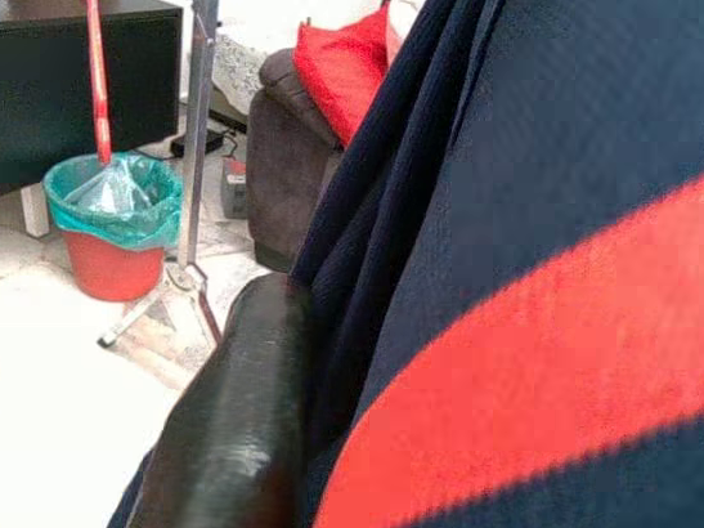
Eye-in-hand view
extra depth of the spot at x=50, y=186 over the spot at x=184, y=213 (m):
0.186
dist the spot at x=326, y=251 to the spot at x=50, y=186 (m):
1.026
the spot at x=49, y=493 observed depth (m):
0.768
nearer of the spot at x=326, y=251 and the spot at x=542, y=429:
spot at x=542, y=429
less depth (the spot at x=606, y=321 vs the spot at x=122, y=429):
spot at x=606, y=321
